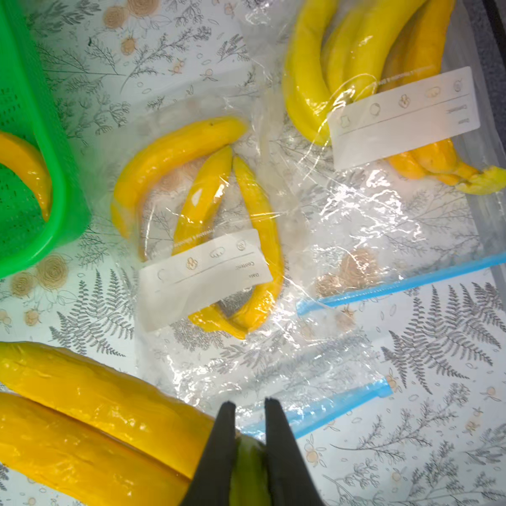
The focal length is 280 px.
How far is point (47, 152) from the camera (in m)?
0.25
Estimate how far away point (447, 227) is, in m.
0.32
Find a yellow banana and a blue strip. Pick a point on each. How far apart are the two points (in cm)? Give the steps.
Yellow banana: at (198, 139), depth ≈ 30.5 cm
Blue strip: at (474, 266), depth ≈ 30.9 cm
Offset across the image ≈ 32.5 cm
Depth offset = 30.9 − 30.5 = 0.4 cm
Total distance = √(offset across the image² + depth offset²) = √(32.5² + 0.4²) = 32.5 cm
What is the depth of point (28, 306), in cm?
34.5
